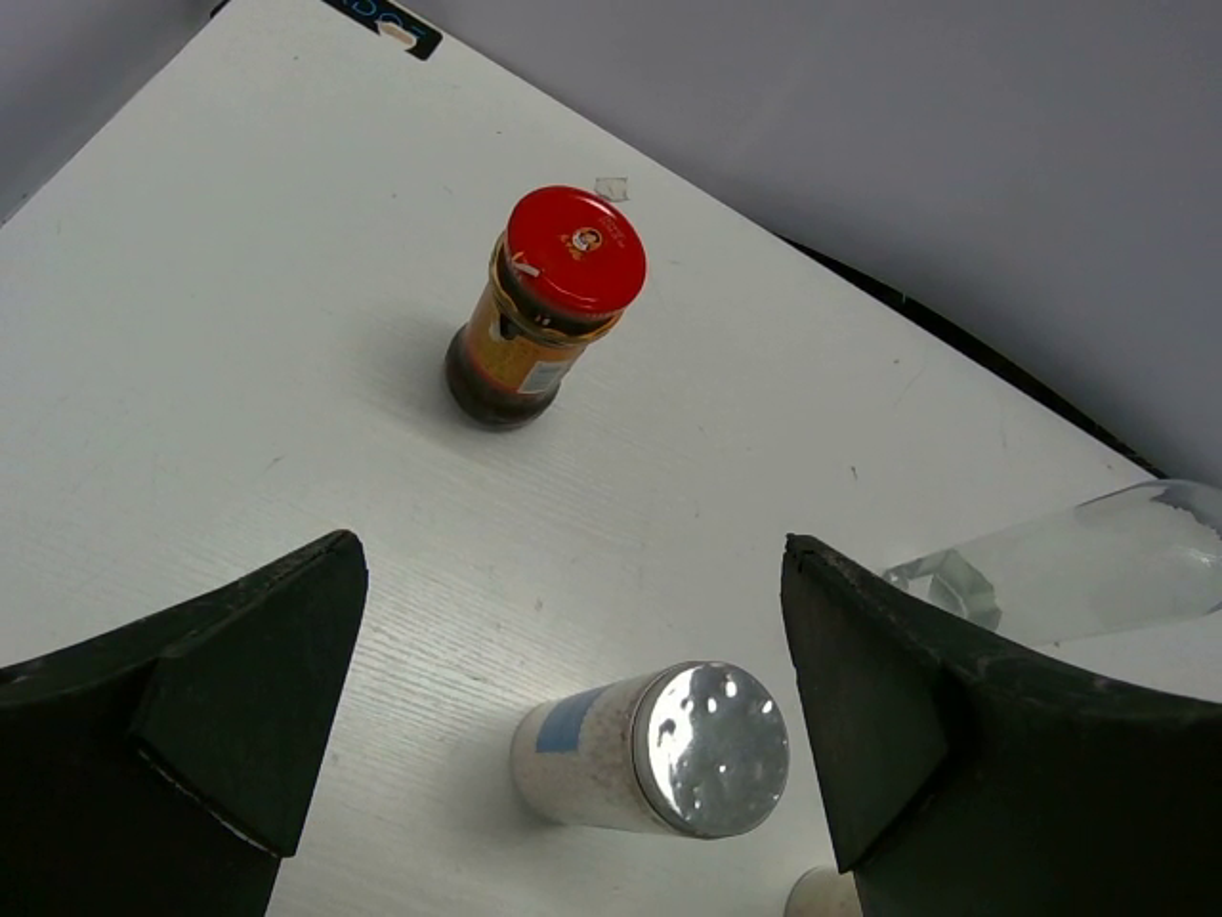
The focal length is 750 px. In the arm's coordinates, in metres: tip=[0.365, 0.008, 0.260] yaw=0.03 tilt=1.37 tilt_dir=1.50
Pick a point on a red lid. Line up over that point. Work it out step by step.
Red lid: pixel (566, 234)
Spot straight below the gripper: (362, 711)
Offset right in the picture ≈ 0.038 m
Offset up in the picture ≈ 0.185 m
Picture right, in the arm's axes = (cos(yaw), sin(yaw)) = (cos(0.03), sin(0.03)) = (1.000, 0.030)
Picture up, in the arm's axes = (-sin(yaw), cos(yaw)) = (-0.030, 1.000)
Move = offset right × picture right + offset up × picture up = 0.038 × (1.000, 0.030) + 0.185 × (-0.030, 1.000) = (0.032, 0.186) m
New position = tip + move = (0.365, 0.008) + (0.032, 0.186) = (0.397, 0.194) m
Length of the move = √(0.032² + 0.186²) = 0.189 m
Lined up before moving (within 0.02 m)? 0.189 ≥ 0.02, so no
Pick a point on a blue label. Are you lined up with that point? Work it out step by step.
Blue label: pixel (562, 726)
Spot straight below the gripper: (362, 711)
Offset right in the picture ≈ 0.074 m
Offset up in the picture ≈ -0.010 m
Picture right, in the arm's axes = (cos(yaw), sin(yaw)) = (cos(0.03), sin(0.03)) = (1.000, 0.030)
Picture up, in the arm's axes = (-sin(yaw), cos(yaw)) = (-0.030, 1.000)
Move = offset right × picture right + offset up × picture up = 0.074 × (1.000, 0.030) + (-0.010) × (-0.030, 1.000) = (0.074, -0.008) m
New position = tip + move = (0.365, 0.008) + (0.074, -0.008) = (0.439, 0.000) m
Length of the move = √(0.074² + (-0.008)²) = 0.074 m
Lined up (within 0.02 m)? 0.074 ≥ 0.02, so no
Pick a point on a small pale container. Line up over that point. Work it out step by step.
Small pale container: pixel (676, 749)
Spot straight below the gripper: (362, 711)
Offset right in the picture ≈ 0.080 m
Offset up in the picture ≈ -0.026 m
Picture right, in the arm's axes = (cos(yaw), sin(yaw)) = (cos(0.03), sin(0.03)) = (1.000, 0.030)
Picture up, in the arm's axes = (-sin(yaw), cos(yaw)) = (-0.030, 1.000)
Move = offset right × picture right + offset up × picture up = 0.080 × (1.000, 0.030) + (-0.026) × (-0.030, 1.000) = (0.081, -0.024) m
New position = tip + move = (0.365, 0.008) + (0.081, -0.024) = (0.446, -0.016) m
Length of the move = √(0.081² + (-0.024)²) = 0.084 m
Lined up before moving (within 0.02 m)? 0.084 ≥ 0.02, so no
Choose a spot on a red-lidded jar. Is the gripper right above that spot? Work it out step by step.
Red-lidded jar: pixel (566, 272)
Spot straight below the gripper: (362, 711)
Offset right in the picture ≈ 0.039 m
Offset up in the picture ≈ 0.165 m
Picture right, in the arm's axes = (cos(yaw), sin(yaw)) = (cos(0.03), sin(0.03)) = (1.000, 0.030)
Picture up, in the arm's axes = (-sin(yaw), cos(yaw)) = (-0.030, 1.000)
Move = offset right × picture right + offset up × picture up = 0.039 × (1.000, 0.030) + 0.165 × (-0.030, 1.000) = (0.034, 0.166) m
New position = tip + move = (0.365, 0.008) + (0.034, 0.166) = (0.399, 0.174) m
Length of the move = √(0.034² + 0.166²) = 0.169 m
Lined up (within 0.02 m)? 0.169 ≥ 0.02, so no
